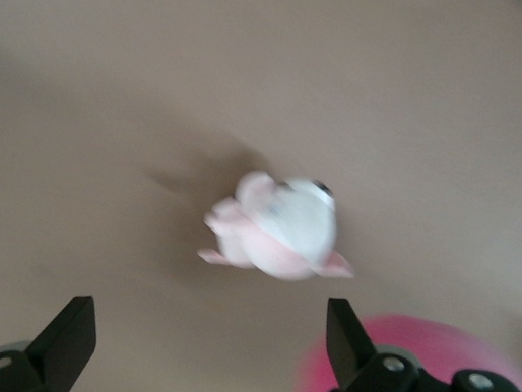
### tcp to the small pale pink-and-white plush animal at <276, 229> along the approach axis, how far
approximately 22.5 cm

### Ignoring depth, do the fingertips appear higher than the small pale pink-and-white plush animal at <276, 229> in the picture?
no

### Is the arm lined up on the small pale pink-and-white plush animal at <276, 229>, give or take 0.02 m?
no

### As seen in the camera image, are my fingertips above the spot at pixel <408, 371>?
yes

